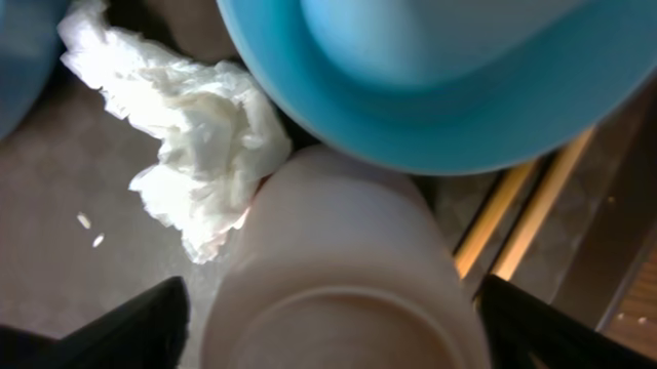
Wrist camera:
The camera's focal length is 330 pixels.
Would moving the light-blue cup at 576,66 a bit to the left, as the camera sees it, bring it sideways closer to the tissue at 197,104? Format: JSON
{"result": "yes"}
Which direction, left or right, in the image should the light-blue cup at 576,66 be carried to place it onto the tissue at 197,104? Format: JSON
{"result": "left"}
